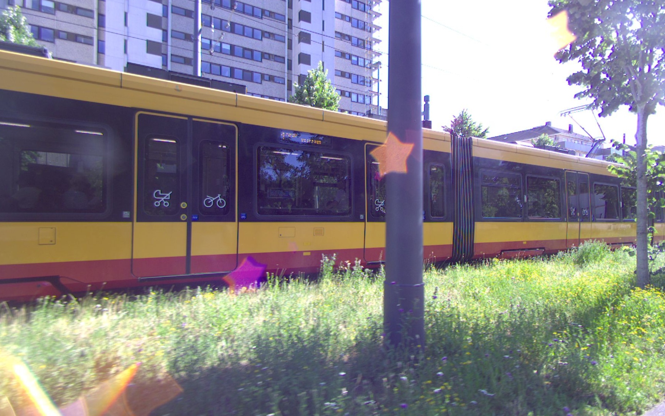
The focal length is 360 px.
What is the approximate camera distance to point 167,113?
5554 mm

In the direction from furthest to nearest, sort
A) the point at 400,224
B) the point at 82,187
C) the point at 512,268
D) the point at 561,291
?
the point at 512,268 > the point at 561,291 > the point at 82,187 > the point at 400,224

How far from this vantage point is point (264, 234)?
20.6 ft

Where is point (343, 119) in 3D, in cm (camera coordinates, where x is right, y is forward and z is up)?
(21, 718, 167)

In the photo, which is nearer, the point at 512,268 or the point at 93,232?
the point at 93,232

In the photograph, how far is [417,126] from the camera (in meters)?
3.20

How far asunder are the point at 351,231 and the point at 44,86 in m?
5.21

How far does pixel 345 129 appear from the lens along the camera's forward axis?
284 inches

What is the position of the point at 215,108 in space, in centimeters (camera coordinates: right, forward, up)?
(-190, 592, 155)

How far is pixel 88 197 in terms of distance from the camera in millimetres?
5022

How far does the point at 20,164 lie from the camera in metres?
4.56

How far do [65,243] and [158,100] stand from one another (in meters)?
2.29

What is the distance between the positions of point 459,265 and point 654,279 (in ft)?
11.6

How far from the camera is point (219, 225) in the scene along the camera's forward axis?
5.88m

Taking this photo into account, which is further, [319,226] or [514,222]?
[514,222]

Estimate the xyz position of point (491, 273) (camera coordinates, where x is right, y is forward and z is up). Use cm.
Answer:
(296, 670, -117)

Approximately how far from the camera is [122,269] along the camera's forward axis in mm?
5203

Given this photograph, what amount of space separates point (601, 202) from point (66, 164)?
15.6 metres

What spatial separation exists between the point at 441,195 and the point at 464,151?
1.32m

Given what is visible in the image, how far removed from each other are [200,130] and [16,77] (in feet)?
7.38

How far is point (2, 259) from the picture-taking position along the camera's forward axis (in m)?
4.54

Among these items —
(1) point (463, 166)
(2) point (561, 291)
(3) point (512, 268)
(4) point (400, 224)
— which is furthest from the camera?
(1) point (463, 166)
